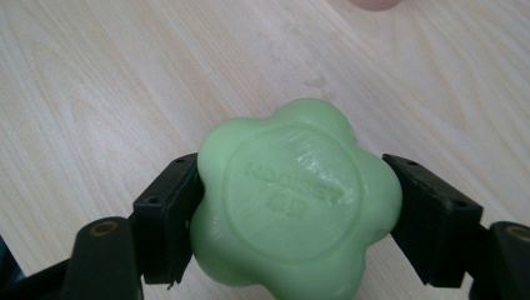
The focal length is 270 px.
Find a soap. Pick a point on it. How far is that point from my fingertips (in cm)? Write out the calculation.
Where the fingertips would meet: at (286, 165), depth ≈ 11.2 cm
Soap: at (300, 204), depth ≈ 6.9 cm
Forward = object depth - fingertip depth = 6.9 - 11.2 = -4.3 cm
Right of the fingertips ≈ 0.0 cm
Down from the fingertips ≈ 0.7 cm
Straight-line distance = √(forward² + right² + down²) = √((-4.3)² + 0.0² + 0.7²) = 4.4 cm
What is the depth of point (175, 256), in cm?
7.1
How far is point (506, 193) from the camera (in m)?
0.15
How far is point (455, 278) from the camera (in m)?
0.07
